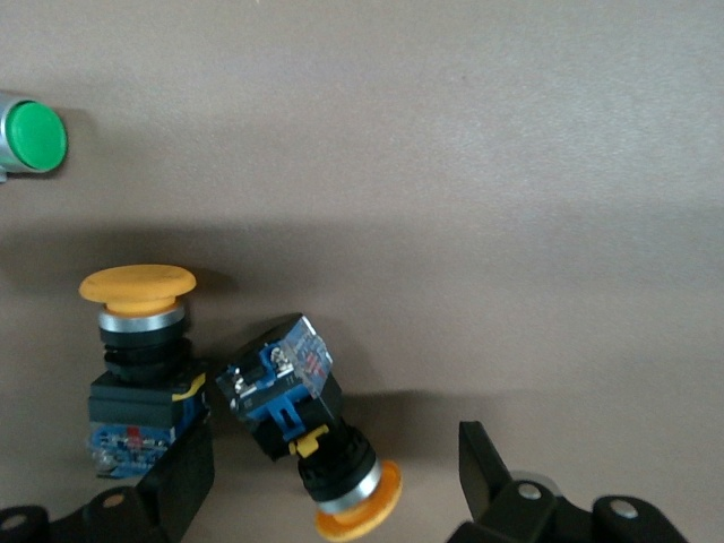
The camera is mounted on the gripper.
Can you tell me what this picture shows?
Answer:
A black two-fingered gripper is over a plain grey-beige surface with three push buttons on it, two with yellow mushroom-shaped caps and one with a green cap partly out of view.
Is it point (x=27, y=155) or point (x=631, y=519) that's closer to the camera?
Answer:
point (x=631, y=519)
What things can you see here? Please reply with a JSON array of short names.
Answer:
["yellow push button", "yellow push button", "green push button", "black gripper fingers", "plain grey-beige surface"]
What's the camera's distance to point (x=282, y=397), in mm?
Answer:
148
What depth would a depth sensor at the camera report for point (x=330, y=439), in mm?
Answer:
153
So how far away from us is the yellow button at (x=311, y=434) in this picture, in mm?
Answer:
149
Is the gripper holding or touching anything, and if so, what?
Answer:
Possibly touching the upright push button at left
